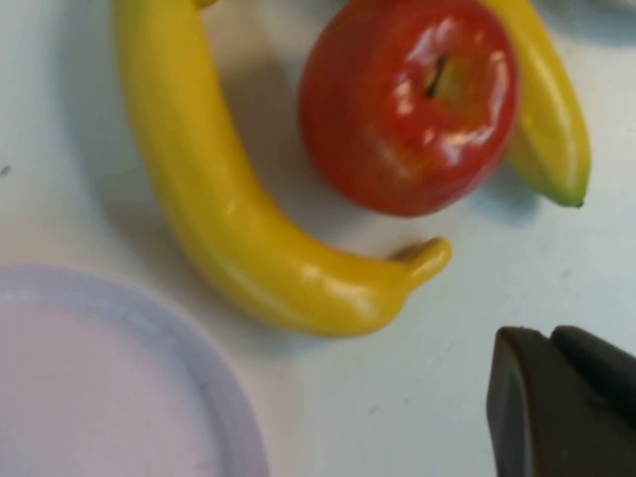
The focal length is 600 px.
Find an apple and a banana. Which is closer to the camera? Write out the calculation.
Apple: pixel (409, 91), depth ≈ 19.4 cm
Banana: pixel (305, 287), depth ≈ 21.7 cm
Compare the depths: 19.4 < 21.7
Closer: apple
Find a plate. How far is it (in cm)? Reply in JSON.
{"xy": [115, 388], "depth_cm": 24.1}
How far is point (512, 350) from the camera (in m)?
0.102
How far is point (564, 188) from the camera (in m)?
0.246
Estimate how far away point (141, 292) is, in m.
0.239
